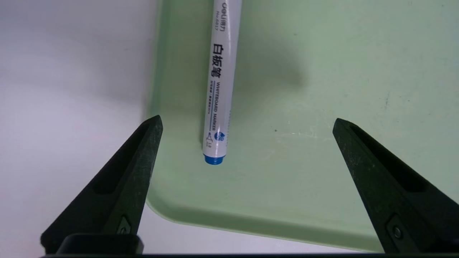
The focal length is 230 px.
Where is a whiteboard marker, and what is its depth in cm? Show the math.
Location: (222, 86)
Edges: (208, 80), (233, 82)
Apparent size = √((233 - 208)² + (82 - 80)²) = 25 px
True size ≈ 1.5 cm
Distance = focal length × true size / apparent size = 230 × 1.5 / 25 = 13.8 cm
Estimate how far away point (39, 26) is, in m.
0.139
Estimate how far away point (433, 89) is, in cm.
15.9
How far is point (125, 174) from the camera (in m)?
0.081
